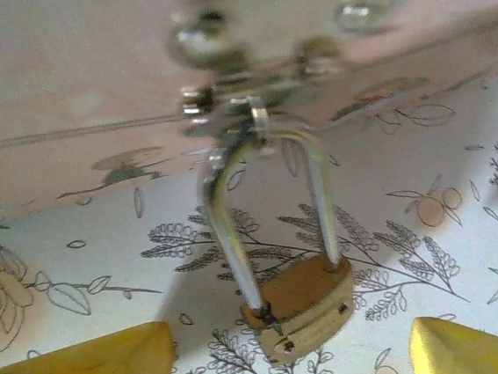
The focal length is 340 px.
Q1. Sideways adjustment for the small brass padlock seen at (x=297, y=310), in centimetres? Tell me briefly.
A1. It comes to 0.2 centimeters right.

Q2. up or down, end-effector frame, gripper line to the small brass padlock seen at (x=297, y=310), how far
In centimetres, please. Tell me briefly.
A2. Around 0.6 centimeters up, I think.

